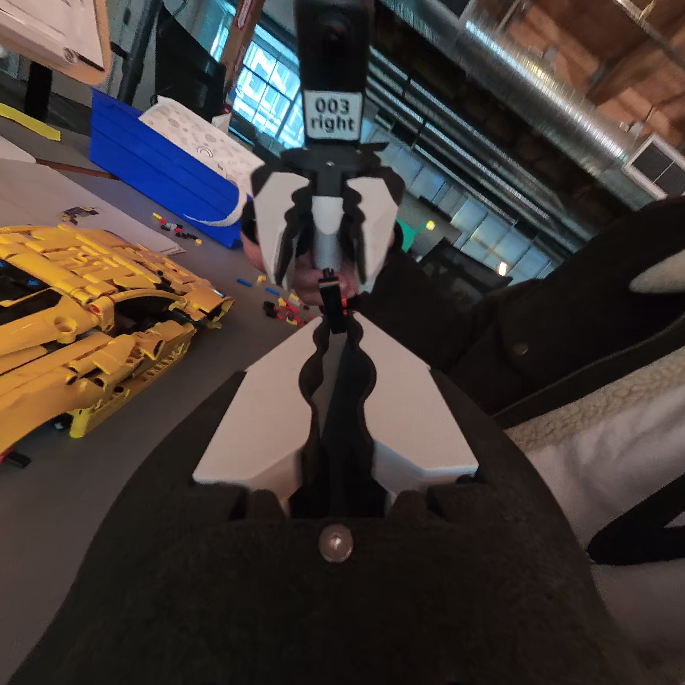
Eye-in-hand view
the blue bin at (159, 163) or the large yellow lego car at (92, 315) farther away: blue bin
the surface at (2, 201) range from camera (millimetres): 266
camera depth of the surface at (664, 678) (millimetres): 148
